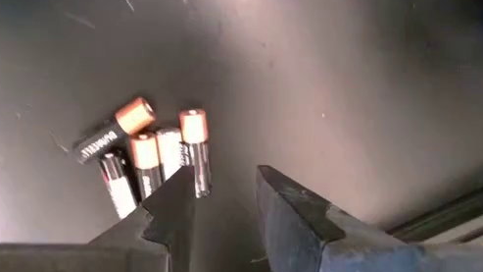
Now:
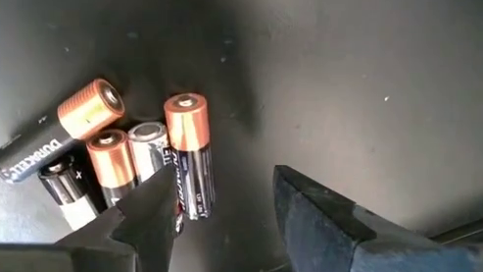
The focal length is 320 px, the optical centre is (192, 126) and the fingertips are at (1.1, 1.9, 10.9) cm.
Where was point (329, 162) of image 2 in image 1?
[290, 159]
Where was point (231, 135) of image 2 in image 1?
[221, 135]
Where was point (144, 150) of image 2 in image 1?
[166, 144]
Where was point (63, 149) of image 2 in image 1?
[116, 140]
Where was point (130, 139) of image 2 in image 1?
[158, 136]
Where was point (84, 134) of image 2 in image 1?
[131, 129]
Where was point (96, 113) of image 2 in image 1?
[139, 116]
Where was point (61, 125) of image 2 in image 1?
[117, 123]
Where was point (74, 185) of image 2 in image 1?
[119, 167]
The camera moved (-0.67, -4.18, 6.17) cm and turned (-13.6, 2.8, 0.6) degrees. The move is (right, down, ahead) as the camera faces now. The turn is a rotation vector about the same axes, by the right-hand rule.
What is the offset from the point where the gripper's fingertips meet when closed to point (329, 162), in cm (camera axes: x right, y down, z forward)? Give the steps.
Same point in image 1: (290, 159)
Lens distortion: small
Corrected for the turn = (290, 159) rotated by (13.6, -2.8, -0.6) degrees = (273, 82)
Shift in y = 82 - 162 = -80 px
Pixels from centre = 82 - 126 = -44 px
Depth = (focal length · move down - pixels from centre · move ahead) / shift = (320 · (-4.18) - (-44) · 6.17) / (-80) = (-1337.6 - (-271.48)) / (-80) = -1066.12 / (-80) = 13.3 cm
Right of the camera = (x - centre x) · depth / focal length = (329 - 192) · 13.3 / 320 = 5.7 cm
Down from the camera = (y - centre y) · depth / focal length = (162 - 126) · 13.3 / 320 = 1.5 cm
Offset = (right, down, depth) - fingertips = (5.7, 1.5, 13.3) - (1.1, 1.9, 10.9) = (4.6, -0.4, 2.4) cm
If I closed now, would that point be between the fingertips? no
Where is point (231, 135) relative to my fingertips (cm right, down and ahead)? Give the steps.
Same point in image 1: (221, 135)
Lens distortion: small
Corrected for the turn = (221, 135) rotated by (13.6, -2.8, -0.6) degrees = (205, 58)
Shift in y = 58 - 135 = -77 px
Pixels from centre = 58 - 126 = -68 px
Depth = (focal length · move down - pixels from centre · move ahead) / shift = (320 · (-4.18) - (-68) · 6.17) / (-77) = (-1337.6 - (-419.56)) / (-77) = -918.04 / (-77) = 11.9 cm
Right of the camera = (x - centre x) · depth / focal length = (231 - 192) · 11.9 / 320 = 1.5 cm
Down from the camera = (y - centre y) · depth / focal length = (135 - 126) · 11.9 / 320 = 0.3 cm
Offset = (right, down, depth) - fingertips = (1.5, 0.3, 11.9) - (1.1, 1.9, 10.9) = (0.4, -1.6, 1.0) cm
If I closed now, would that point be between the fingertips? maybe
